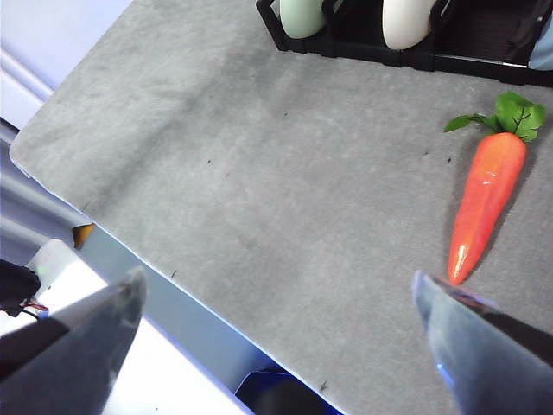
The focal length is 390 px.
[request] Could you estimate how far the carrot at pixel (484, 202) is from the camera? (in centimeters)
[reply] 33.1 centimeters
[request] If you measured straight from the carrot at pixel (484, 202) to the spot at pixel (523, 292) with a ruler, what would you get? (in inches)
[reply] 3.1 inches
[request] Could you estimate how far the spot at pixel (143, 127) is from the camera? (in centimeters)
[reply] 61.8 centimeters
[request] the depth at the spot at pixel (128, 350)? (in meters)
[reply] 0.118 meters
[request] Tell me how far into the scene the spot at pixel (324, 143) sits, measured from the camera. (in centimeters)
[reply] 46.3 centimeters
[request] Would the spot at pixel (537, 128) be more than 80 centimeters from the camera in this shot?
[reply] Nope
